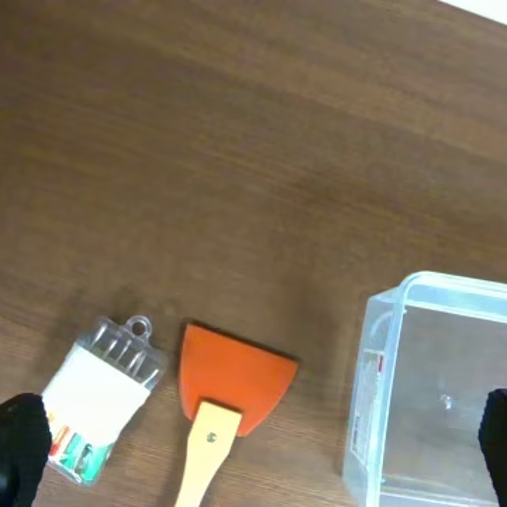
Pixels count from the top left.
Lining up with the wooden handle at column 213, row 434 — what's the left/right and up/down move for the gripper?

left: 4.3 cm, then down: 20.9 cm

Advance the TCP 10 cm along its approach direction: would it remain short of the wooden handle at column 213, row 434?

yes

